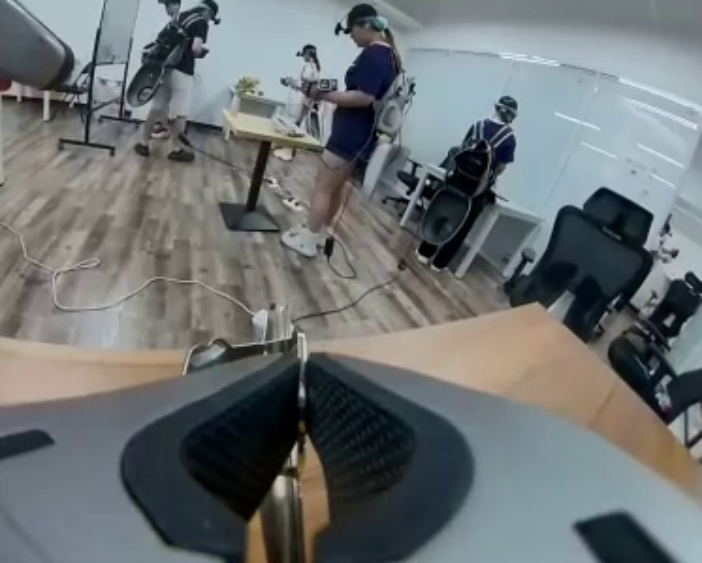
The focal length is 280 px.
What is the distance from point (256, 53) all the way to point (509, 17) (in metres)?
3.621

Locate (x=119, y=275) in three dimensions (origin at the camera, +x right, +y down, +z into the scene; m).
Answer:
(-1.103, 0.023, 1.103)

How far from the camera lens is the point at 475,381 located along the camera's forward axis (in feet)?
1.273

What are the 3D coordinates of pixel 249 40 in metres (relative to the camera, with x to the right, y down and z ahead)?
(-1.415, -3.504, 2.999)

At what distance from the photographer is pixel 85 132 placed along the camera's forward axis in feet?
5.433

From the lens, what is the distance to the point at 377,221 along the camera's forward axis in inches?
118.47

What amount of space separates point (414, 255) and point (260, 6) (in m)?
4.121

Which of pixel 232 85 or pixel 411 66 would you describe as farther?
pixel 411 66

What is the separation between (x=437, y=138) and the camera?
3.634 metres

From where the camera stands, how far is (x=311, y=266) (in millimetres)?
1841

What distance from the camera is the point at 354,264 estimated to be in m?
2.080

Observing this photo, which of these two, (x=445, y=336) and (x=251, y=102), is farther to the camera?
(x=251, y=102)

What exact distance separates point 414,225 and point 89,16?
5324 mm

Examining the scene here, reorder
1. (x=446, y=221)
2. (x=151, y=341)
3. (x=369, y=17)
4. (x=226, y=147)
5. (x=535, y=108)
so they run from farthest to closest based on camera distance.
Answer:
(x=226, y=147) > (x=535, y=108) > (x=446, y=221) > (x=369, y=17) > (x=151, y=341)

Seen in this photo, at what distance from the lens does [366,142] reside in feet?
4.836

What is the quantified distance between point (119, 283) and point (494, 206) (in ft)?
8.472

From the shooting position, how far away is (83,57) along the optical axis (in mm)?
2018

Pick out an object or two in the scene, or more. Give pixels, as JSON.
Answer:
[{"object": "narrow metal strip", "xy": [281, 535]}]
